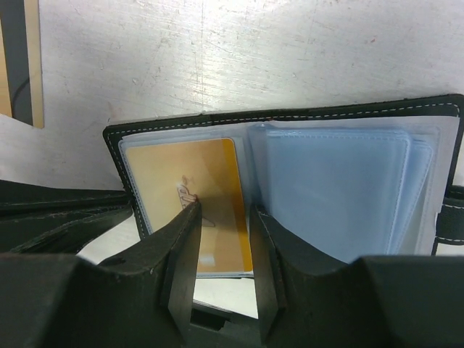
Prompt: Lateral shift needed to align the end effector with the gold card at (176, 173)?
Response: left 24 mm

Prompt: how far till the fingertips are even with the gold card at (176, 173)
Response: 11 mm

